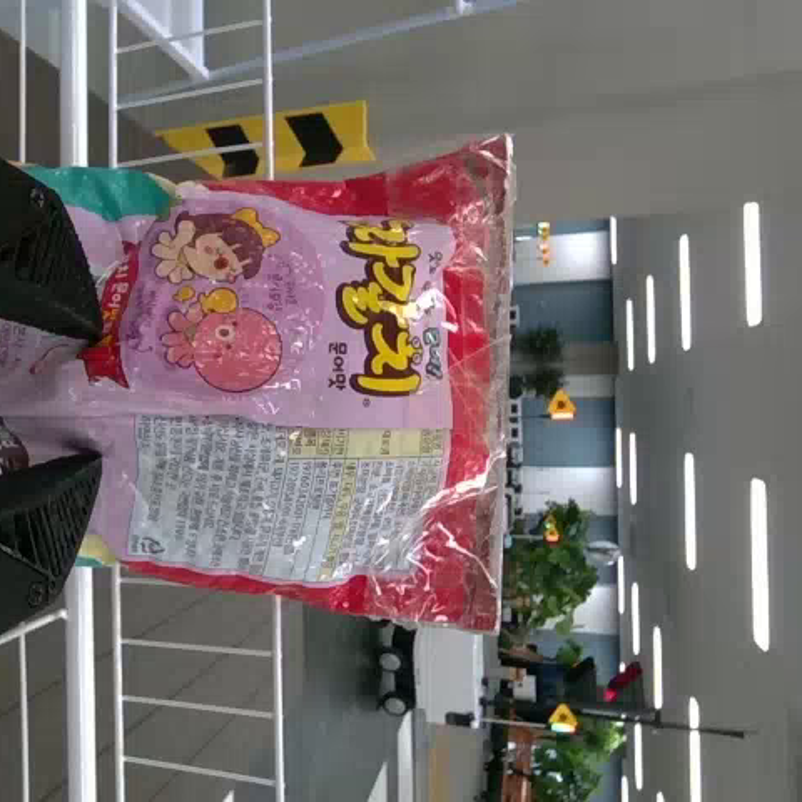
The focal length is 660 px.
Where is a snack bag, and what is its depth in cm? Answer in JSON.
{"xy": [278, 401], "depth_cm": 19.3}
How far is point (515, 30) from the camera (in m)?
1.222
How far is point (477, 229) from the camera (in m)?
0.229
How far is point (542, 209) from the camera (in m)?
1.777
